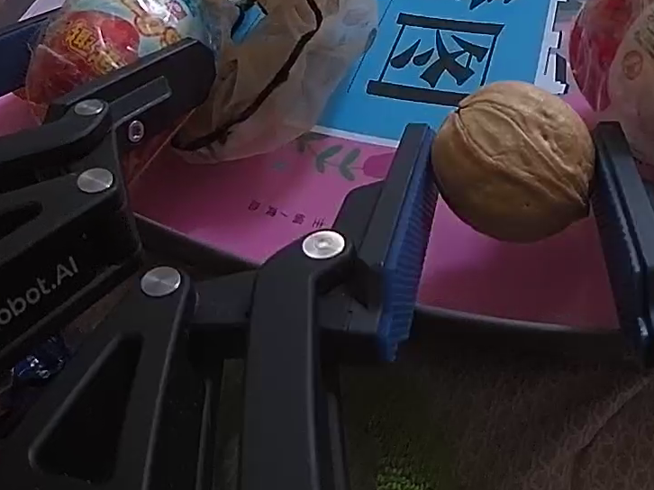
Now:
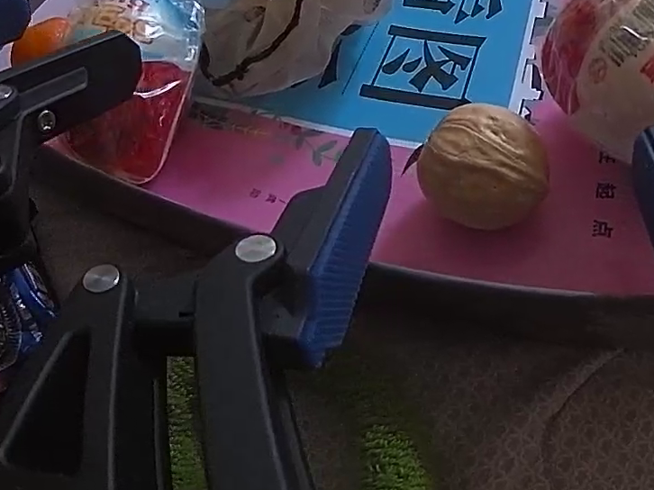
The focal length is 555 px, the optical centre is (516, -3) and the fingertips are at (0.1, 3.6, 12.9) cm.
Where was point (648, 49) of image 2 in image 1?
out of view
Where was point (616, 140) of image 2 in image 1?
[650, 143]
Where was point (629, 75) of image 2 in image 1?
out of view
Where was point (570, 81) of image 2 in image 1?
[601, 74]
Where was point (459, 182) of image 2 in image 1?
[486, 187]
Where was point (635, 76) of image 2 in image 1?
out of view
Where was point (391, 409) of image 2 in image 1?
[408, 446]
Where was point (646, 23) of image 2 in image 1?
out of view
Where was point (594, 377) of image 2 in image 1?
[628, 405]
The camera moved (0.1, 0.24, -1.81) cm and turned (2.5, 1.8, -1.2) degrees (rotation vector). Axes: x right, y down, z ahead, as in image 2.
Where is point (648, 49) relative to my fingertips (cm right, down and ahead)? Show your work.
Same point in image 1: out of view, so can't triangulate
Depth by eye ≈ 13.1 cm
Right of the camera = (x - centre x) × depth / focal length = (648 - 516) × 13.1 / 555 = 3.1 cm
Down from the camera = (y - centre y) × depth / focal length = (49 - (-3)) × 13.1 / 555 = 1.2 cm
From the fingertips = (right, down, depth) - fingertips = (3.1, 1.2, 13.1) - (0.1, 3.6, 12.9) = (3.0, -2.4, 0.2) cm
Between the fingers? no
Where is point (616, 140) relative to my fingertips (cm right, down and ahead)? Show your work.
Same point in image 1: (650, 143)
Lens distortion: small
With the camera's turn undone = (650, 143) rotated by (-2.5, -1.8, 1.2) degrees = (630, 171)
Shift in y = 171 - 140 = 31 px
Pixels from centre = 171 - (-3) = 174 px
Depth = (focal length × move down - pixels from centre × move ahead) / shift = (555 × 0.24 - 174 × (-1.81)) / 31 = (133.2 - (-314.94)) / 31 = 448.14 / 31 = 14.5 cm
Right of the camera ≈ 2.7 cm
Down from the camera ≈ 3.9 cm
From the fingertips = (right, down, depth) - fingertips = (2.7, 3.9, 14.5) - (0.1, 3.6, 12.9) = (2.6, 0.3, 1.6) cm
Between the fingers? maybe
